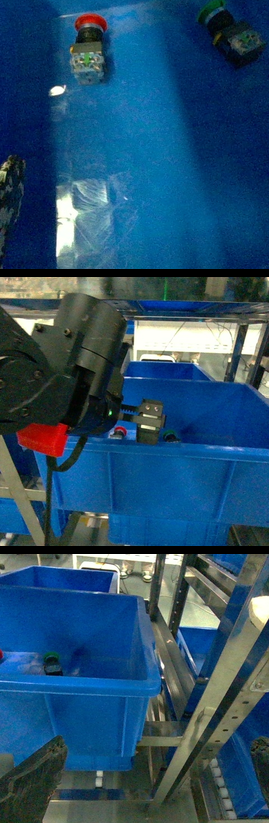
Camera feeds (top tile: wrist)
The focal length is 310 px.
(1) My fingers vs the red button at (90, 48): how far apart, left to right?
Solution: Left: 5 cm
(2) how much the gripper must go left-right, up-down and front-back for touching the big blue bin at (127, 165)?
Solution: Left: 1 cm, then down: 13 cm, then forward: 14 cm
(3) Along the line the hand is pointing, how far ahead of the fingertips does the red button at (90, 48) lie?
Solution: ~23 cm
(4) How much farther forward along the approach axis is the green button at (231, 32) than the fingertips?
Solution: ~25 cm
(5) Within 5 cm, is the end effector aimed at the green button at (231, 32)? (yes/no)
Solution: No
